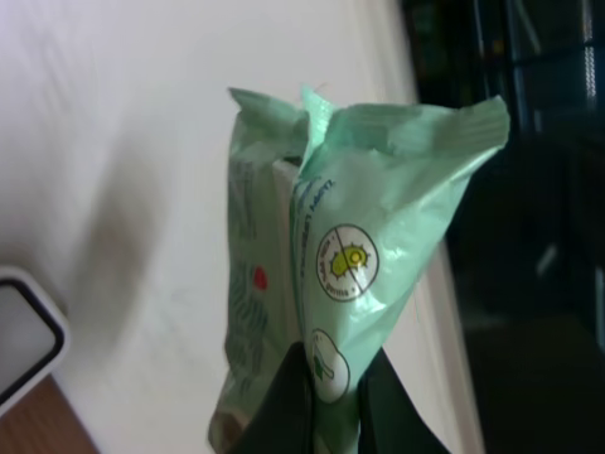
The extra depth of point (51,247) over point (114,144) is 47 millimetres.
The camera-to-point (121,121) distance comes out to 294 millimetres.
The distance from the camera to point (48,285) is 365 millimetres.
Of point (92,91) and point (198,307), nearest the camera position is point (92,91).
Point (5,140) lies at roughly 319 millimetres from the camera.
